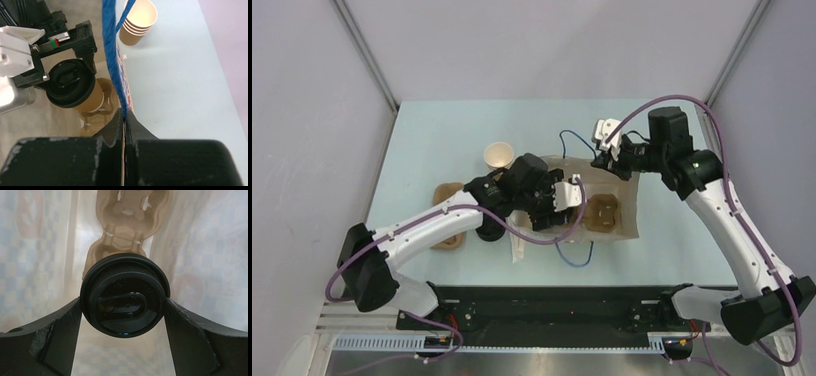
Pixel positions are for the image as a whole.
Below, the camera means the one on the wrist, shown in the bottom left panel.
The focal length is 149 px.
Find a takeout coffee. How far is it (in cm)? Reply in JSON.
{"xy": [124, 283], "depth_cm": 12.3}
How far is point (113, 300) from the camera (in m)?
0.13
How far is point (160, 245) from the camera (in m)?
0.30
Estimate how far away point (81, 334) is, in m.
0.33
